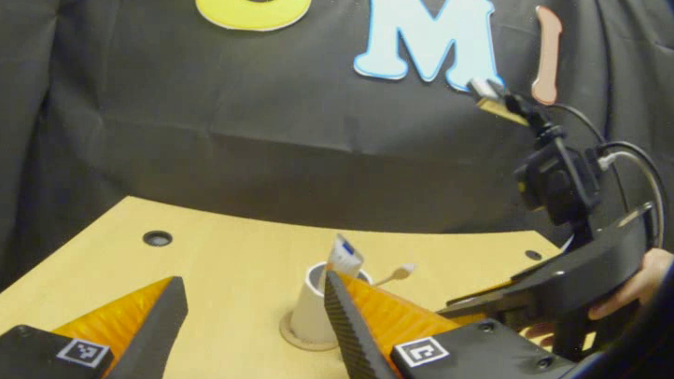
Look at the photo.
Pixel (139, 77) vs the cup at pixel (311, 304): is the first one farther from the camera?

Yep

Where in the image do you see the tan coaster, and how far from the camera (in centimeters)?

(295, 342), 37.6 centimetres

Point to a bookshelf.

Bookshelf not found

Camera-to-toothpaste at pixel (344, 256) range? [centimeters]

33.1

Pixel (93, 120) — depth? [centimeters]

59.6

